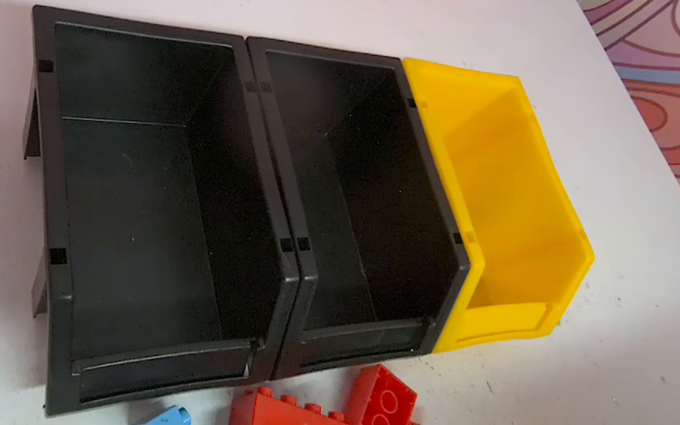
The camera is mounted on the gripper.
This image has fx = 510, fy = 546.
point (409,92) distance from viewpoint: 37 cm
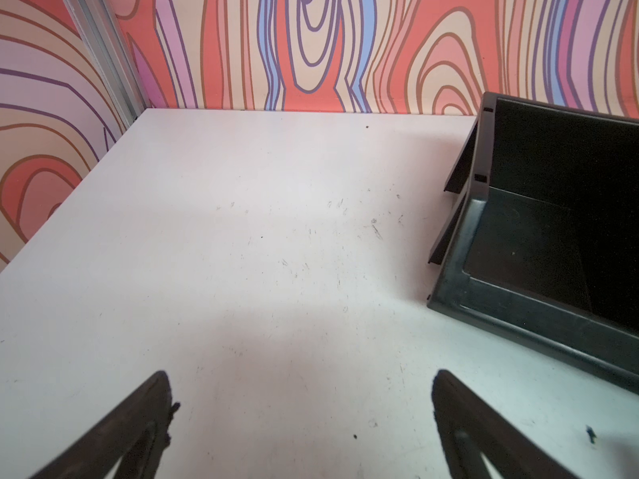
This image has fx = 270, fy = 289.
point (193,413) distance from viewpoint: 15 cm
